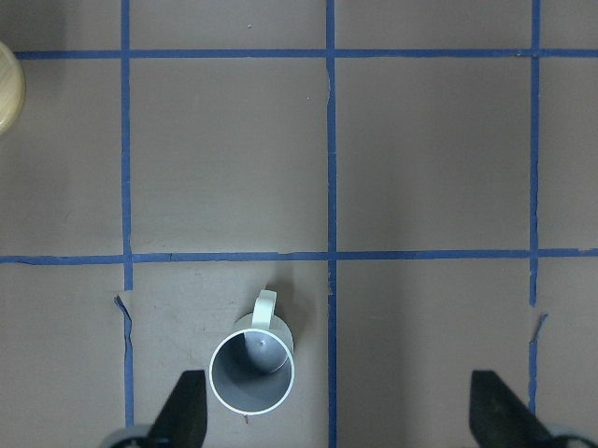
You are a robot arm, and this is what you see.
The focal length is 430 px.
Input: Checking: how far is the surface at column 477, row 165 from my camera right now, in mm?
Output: Maybe 512 mm.
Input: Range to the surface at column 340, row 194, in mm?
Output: Approximately 510 mm.
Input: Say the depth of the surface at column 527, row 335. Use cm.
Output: Somewhere near 51.7 cm.
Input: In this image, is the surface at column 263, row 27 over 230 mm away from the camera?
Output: yes
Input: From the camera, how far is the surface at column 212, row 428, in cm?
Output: Around 51.4 cm.
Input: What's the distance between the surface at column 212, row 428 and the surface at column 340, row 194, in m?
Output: Best guess: 0.317 m.
